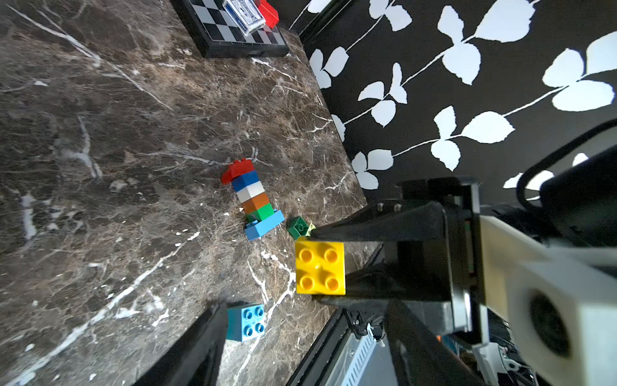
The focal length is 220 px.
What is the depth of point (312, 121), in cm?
63.2
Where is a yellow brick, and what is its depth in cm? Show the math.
Location: (320, 258)
Endpoints: (296, 266), (344, 265)
Size in pixels = √((344 − 296)² + (266 − 265)²) = 48 px
Real size ≈ 3.1 cm
Distance from the camera = focal length × real size ÷ size in pixels = 220 × 3.1 ÷ 48 = 14.2 cm
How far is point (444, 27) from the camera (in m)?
0.584
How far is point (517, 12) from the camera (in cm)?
50.4
